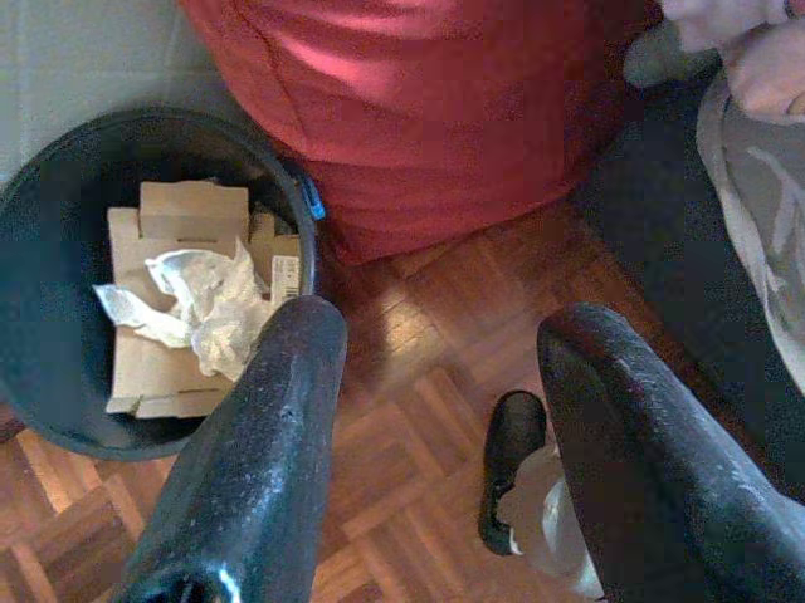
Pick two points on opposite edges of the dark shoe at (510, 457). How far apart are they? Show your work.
Real span ≈ 20.0 cm
Edges: (490, 550), (526, 391)
Apparent span = √((526 − 490)² + (550 − 391)²) = 163 px
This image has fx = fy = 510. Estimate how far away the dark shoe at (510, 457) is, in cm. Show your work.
Distance = focal length × real span / apparent span = 510 × 20.0 / 163 = 62.6 cm
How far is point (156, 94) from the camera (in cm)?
44.6
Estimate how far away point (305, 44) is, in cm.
31.8
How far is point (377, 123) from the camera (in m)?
0.398
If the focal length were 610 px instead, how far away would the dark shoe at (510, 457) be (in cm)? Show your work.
Distance = focal length × real span / apparent span = 610 × 20.0 / 163 = 74.8 cm
